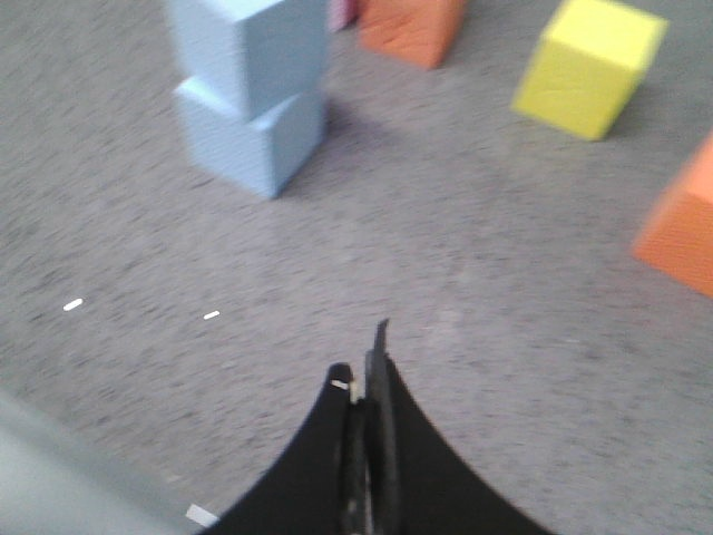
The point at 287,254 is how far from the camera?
12.6 in, roughly.
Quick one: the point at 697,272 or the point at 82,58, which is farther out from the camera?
It would be the point at 82,58.
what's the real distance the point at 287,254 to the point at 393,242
About 2.5 in.
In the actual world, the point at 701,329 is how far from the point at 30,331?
Around 14.2 in, point to point.
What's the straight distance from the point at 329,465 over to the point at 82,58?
Around 16.3 in.
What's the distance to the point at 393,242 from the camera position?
I'd say 13.0 in.
